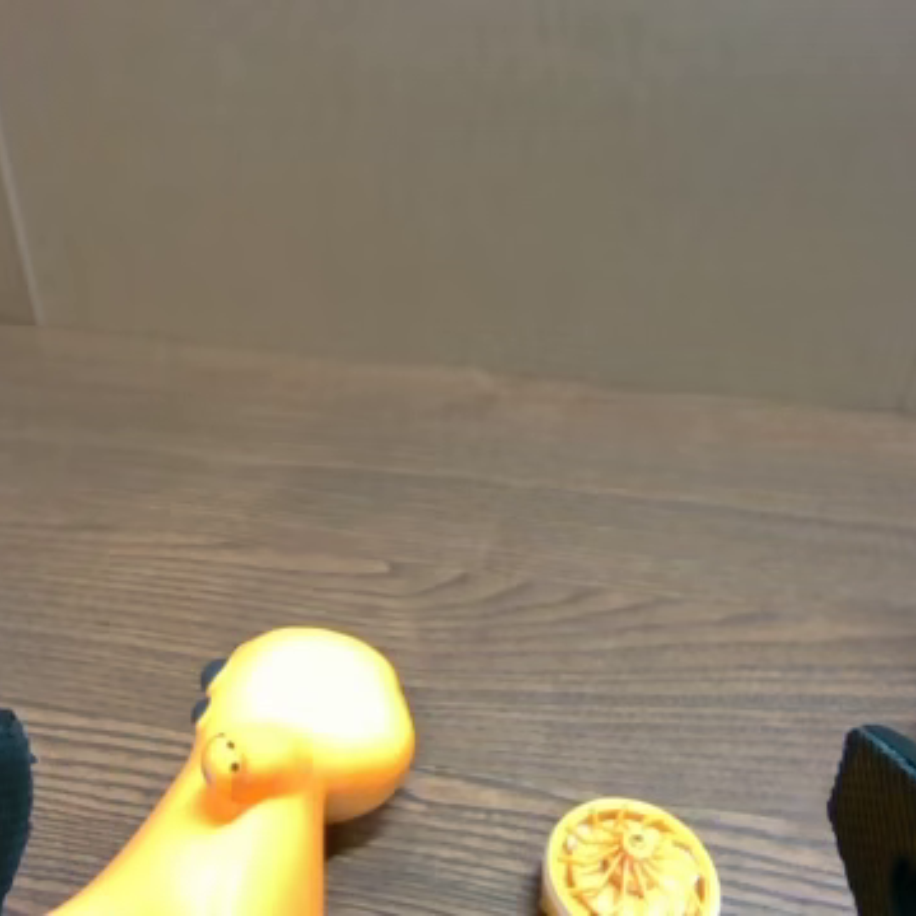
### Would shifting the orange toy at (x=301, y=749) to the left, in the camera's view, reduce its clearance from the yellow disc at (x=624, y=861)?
No.

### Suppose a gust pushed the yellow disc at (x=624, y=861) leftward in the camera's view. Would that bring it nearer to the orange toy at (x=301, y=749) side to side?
Yes.

